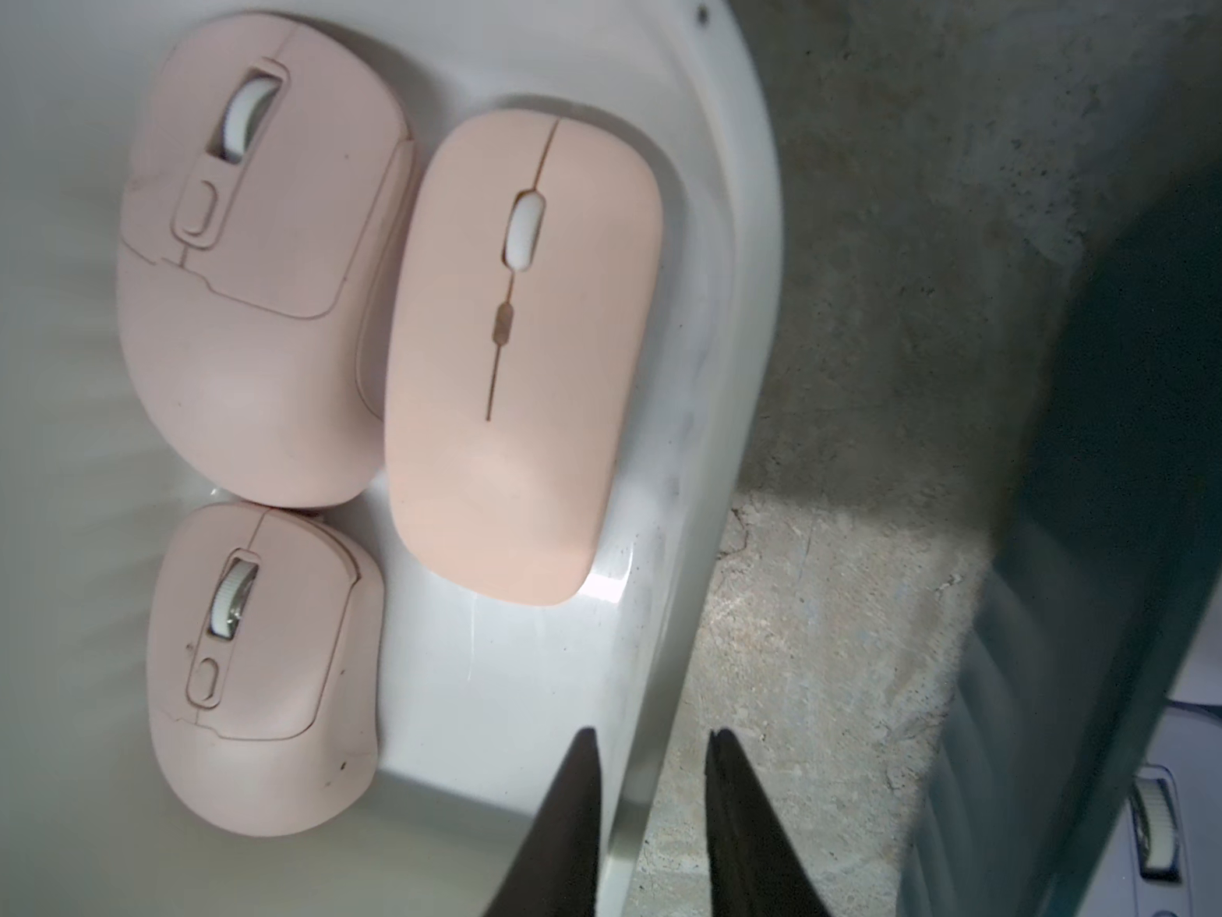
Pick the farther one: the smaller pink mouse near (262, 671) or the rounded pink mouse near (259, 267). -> the smaller pink mouse
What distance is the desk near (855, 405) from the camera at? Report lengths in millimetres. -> 133 millimetres
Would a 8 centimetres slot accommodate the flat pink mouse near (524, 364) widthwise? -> yes
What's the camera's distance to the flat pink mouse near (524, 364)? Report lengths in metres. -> 0.114 metres
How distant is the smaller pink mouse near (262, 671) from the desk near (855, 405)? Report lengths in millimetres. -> 171 millimetres
